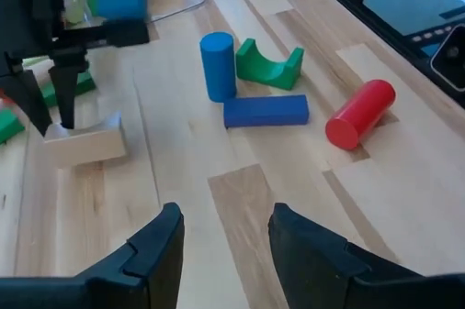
### How far must the jaws travel forward to reach the level of the green arch near (277, 74)? Answer in inches. Use a full sentence.
Only counting the approach direction, the green arch near (277, 74) is forward of the fingertip plane by 8.2 inches.

### Work out how far left or right the red cylinder near (353, 120) is from the claw. Answer in inches. Use a full sentence.
Measured left/right from the fingertips, the red cylinder near (353, 120) sits 4.4 inches to the right.

### The gripper should point straight at the green arch near (277, 74). How far must it move in each in-plane direction? Answer in inches. Use a full sentence.
The lateral and vertical move bringing the gripper in line with the green arch near (277, 74) is 2.7 inches to the right and 1.7 inches up.

